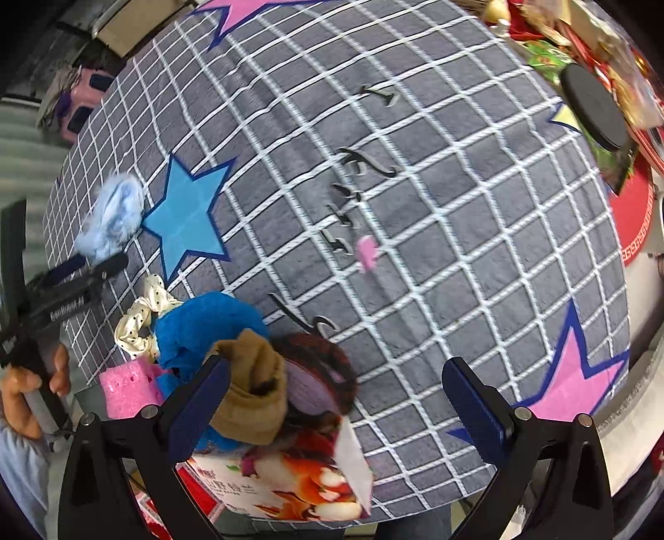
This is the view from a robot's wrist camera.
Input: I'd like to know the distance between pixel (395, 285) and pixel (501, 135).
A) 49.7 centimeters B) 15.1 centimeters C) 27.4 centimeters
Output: B
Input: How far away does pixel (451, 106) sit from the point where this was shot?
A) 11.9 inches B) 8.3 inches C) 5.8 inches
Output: C
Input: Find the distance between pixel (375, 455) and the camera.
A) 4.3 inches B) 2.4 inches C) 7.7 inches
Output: C
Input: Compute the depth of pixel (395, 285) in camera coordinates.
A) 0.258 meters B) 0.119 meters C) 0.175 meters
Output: C
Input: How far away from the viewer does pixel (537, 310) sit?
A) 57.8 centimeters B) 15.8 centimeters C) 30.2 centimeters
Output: B
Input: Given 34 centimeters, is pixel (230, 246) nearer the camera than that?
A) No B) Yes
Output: B
